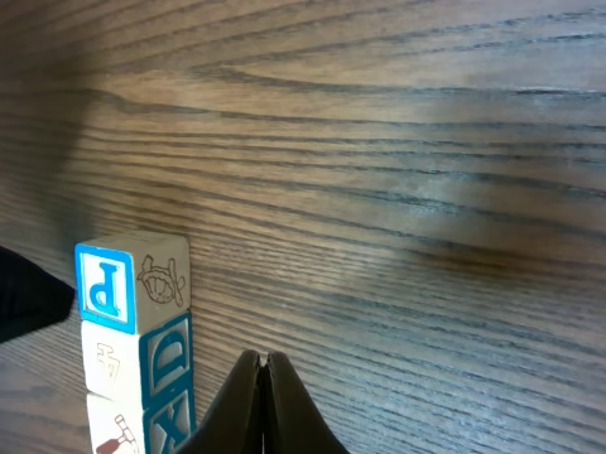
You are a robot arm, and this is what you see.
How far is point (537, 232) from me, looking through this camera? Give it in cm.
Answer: 11.2
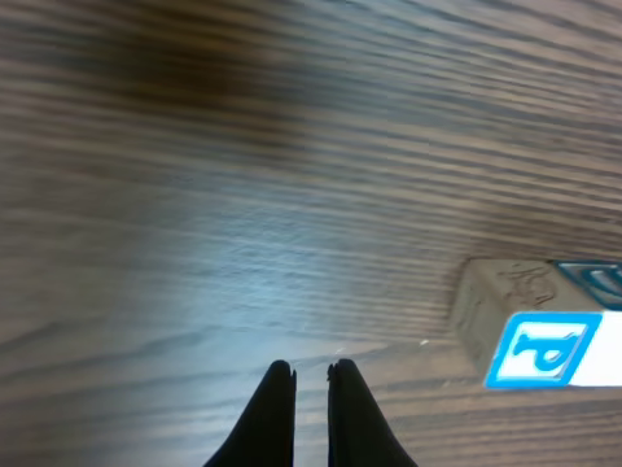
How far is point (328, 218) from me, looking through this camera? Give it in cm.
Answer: 13.3
